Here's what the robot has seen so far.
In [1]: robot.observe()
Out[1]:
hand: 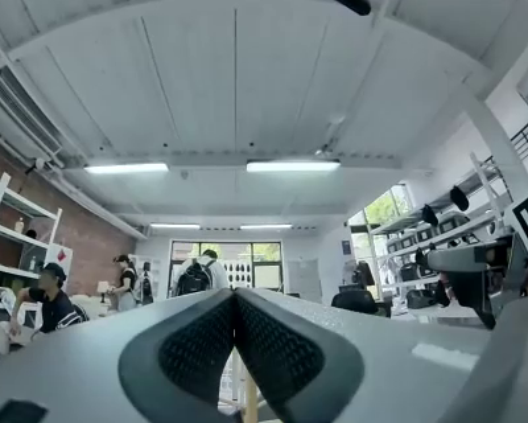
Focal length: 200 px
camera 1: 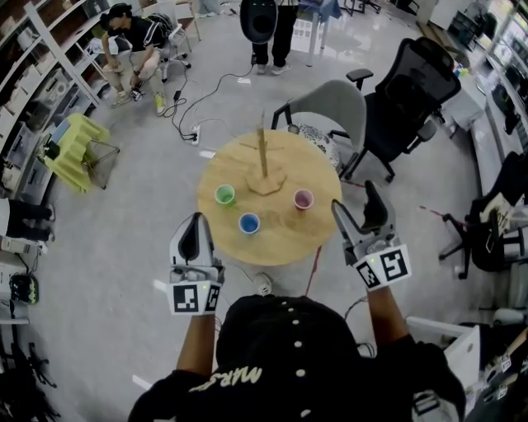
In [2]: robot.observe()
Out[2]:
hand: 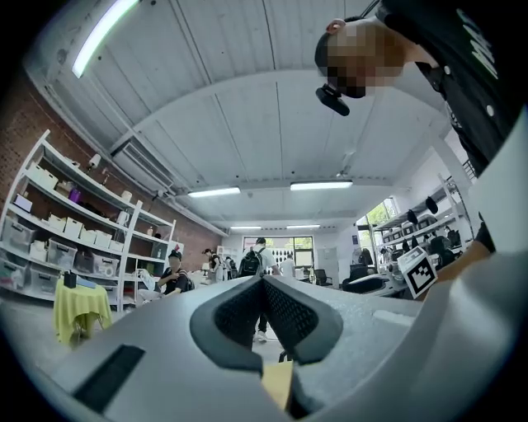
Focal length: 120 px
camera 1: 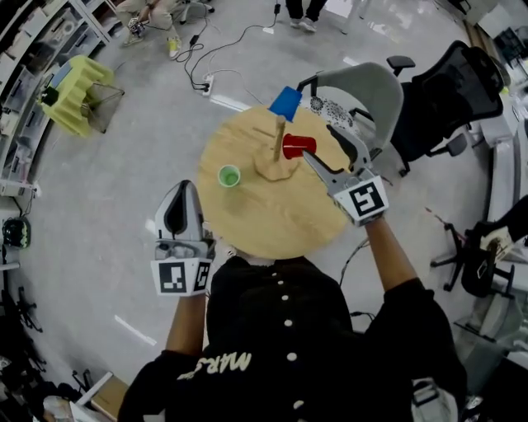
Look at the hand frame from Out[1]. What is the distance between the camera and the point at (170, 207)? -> Roughly 4.34m from the viewpoint.
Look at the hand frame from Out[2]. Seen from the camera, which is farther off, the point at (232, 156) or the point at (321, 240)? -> Farther: the point at (321, 240)
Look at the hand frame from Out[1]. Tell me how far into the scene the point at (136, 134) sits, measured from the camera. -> About 2.14m.
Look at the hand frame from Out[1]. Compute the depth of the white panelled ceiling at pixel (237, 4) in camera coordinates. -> The camera is 0.91m from the white panelled ceiling at pixel (237, 4).
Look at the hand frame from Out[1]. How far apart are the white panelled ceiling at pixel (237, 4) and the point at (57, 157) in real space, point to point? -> My estimate is 3.46m.
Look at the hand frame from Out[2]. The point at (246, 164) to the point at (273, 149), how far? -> It comes to 0.62m.
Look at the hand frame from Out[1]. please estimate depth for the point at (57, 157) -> I'd estimate 2.14m.
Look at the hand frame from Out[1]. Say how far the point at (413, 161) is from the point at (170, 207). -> Straight line: 5.00m.
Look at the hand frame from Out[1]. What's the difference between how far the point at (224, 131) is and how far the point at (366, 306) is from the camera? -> Roughly 0.91m farther from the camera.
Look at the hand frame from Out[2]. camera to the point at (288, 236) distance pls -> Roughly 5.86m from the viewpoint.
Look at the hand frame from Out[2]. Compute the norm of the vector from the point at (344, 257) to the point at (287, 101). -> approx 6.14m
